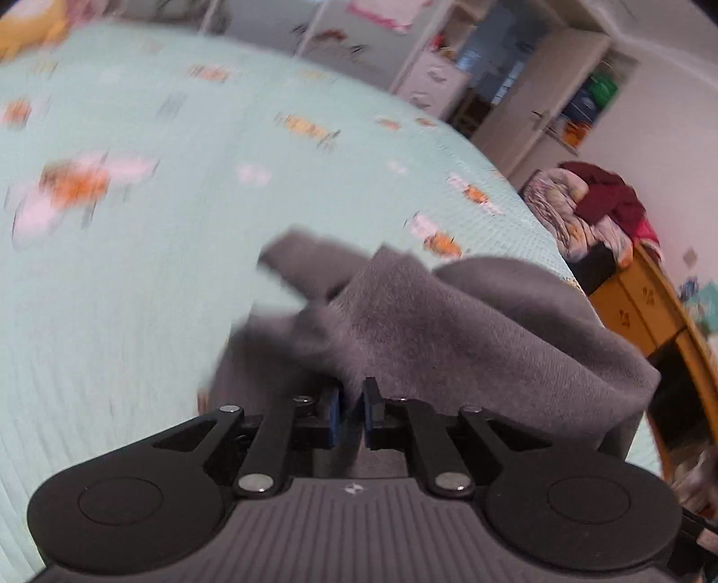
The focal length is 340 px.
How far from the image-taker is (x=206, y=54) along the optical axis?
69.4 cm

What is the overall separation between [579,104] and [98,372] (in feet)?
9.707

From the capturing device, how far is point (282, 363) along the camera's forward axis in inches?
5.92

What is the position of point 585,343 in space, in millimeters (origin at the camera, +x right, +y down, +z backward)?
(148, 26, -177)

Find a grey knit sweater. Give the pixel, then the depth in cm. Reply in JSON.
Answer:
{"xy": [449, 323], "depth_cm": 16.7}

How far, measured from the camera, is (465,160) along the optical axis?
979mm

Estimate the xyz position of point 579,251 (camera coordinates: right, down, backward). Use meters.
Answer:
(0.965, -0.224, -1.196)

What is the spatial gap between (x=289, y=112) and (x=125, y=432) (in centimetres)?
63.2

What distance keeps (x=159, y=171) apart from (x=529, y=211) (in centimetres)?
105.9

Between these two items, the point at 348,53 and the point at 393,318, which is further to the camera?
the point at 348,53

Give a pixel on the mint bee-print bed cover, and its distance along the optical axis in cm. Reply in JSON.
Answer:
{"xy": [135, 269], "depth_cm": 22.7}

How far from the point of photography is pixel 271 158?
0.434 meters

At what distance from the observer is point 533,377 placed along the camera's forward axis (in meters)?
0.146

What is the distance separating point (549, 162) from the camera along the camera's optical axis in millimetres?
2077

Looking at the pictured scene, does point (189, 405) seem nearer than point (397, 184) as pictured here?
Yes

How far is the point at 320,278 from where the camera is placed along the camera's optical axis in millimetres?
304

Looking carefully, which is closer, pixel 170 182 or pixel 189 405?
pixel 189 405

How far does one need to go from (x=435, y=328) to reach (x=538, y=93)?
9.674 feet

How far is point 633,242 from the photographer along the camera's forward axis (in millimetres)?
1068
